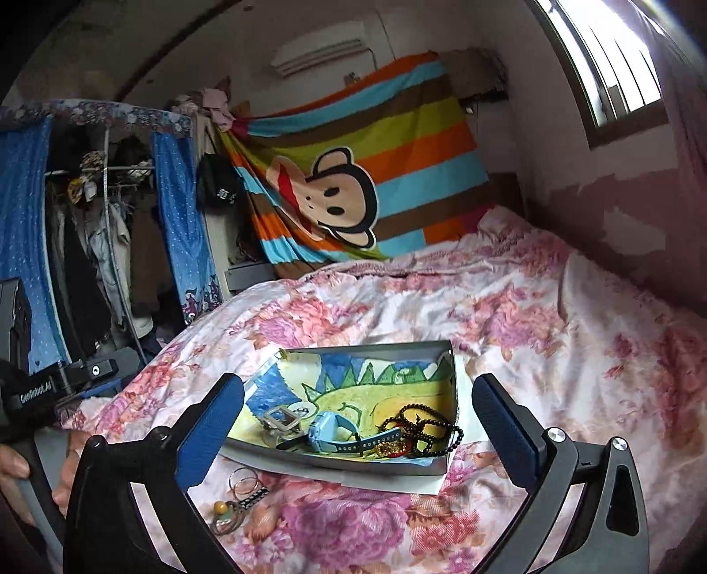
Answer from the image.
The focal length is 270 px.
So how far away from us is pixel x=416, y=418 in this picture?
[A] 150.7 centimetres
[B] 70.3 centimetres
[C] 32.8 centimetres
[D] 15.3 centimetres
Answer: [C]
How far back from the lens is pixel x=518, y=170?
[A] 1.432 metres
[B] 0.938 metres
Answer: [A]
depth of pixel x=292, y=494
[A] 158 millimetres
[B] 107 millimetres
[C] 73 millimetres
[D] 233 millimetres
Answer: [D]
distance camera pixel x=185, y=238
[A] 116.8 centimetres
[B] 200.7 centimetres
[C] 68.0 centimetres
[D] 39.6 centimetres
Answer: [A]
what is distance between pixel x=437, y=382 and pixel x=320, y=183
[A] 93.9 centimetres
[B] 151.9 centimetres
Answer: [B]
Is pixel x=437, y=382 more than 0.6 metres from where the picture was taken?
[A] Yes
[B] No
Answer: [B]
